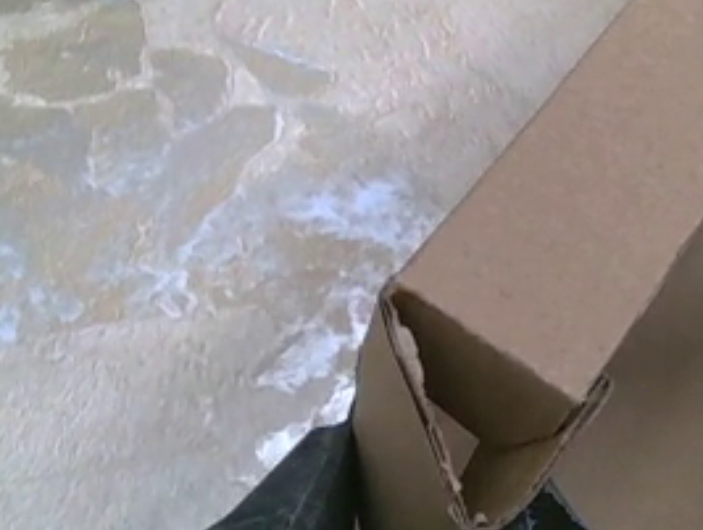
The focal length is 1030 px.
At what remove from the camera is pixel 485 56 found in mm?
224

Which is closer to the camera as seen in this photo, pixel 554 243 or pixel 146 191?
pixel 554 243

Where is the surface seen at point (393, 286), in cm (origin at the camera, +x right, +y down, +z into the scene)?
(0.5, 0.2, 10.8)

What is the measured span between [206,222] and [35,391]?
0.141ft

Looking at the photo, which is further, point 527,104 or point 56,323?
point 527,104

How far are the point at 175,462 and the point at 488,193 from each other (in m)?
0.088

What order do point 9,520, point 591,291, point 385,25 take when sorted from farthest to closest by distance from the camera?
point 385,25, point 9,520, point 591,291

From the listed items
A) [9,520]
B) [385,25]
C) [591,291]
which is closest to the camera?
[591,291]

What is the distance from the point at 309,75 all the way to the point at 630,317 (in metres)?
0.127

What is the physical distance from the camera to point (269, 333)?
0.190 metres

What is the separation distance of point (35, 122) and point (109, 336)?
0.046 m

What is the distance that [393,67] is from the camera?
0.220 m

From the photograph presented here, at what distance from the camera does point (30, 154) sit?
20.1cm

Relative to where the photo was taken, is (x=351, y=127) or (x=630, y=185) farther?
(x=351, y=127)

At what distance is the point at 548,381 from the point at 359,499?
48 millimetres

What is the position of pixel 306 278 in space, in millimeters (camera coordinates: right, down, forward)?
(-8, 3, 196)

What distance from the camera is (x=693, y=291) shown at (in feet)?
0.663

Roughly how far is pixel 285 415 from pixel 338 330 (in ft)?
0.062

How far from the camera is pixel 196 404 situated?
0.183 meters

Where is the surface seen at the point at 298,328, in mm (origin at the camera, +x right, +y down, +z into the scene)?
(-9, 12, 191)

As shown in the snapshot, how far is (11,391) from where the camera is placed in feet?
0.592

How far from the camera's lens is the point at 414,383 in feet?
0.359

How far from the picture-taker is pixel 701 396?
19.1 cm
